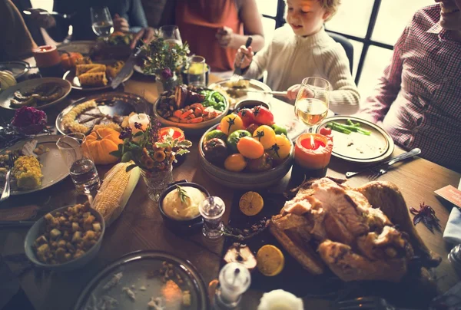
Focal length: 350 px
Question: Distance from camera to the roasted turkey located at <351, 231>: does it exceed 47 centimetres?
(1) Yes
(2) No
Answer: 1

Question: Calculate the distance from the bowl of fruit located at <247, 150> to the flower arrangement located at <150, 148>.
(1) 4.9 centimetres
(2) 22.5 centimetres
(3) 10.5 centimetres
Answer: 2

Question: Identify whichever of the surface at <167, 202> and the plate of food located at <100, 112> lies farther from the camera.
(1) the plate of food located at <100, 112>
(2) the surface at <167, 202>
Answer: 1

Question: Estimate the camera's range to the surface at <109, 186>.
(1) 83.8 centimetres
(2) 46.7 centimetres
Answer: 1

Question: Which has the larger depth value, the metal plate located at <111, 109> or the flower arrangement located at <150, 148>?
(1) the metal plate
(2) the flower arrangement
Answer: 1

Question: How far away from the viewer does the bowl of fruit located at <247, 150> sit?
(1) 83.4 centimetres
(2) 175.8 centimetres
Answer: 1

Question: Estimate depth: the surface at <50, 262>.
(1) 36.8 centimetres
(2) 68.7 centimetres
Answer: 2

